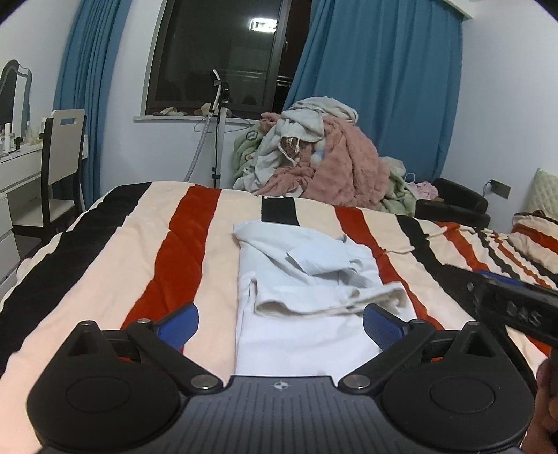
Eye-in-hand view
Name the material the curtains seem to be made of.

Woven fabric

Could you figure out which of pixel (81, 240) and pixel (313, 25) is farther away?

pixel (313, 25)

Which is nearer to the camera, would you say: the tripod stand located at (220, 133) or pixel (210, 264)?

pixel (210, 264)

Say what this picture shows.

A robot's black and blue gripper reaches over a striped bed where a white garment is laid out, with a heap of laundry behind it.

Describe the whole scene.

A white garment lies on a bed covered in cream, black and rust-red stripes, with a pile of crumpled clothes at the far side. Behind it are a dark window with blue curtains and a tripod, while a chair and a white table with a mirror stand on the left. Black gripper parts with blue pieces fill the foreground.

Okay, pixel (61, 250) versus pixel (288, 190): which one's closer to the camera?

pixel (61, 250)

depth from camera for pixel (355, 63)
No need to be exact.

approximately 1.4 metres

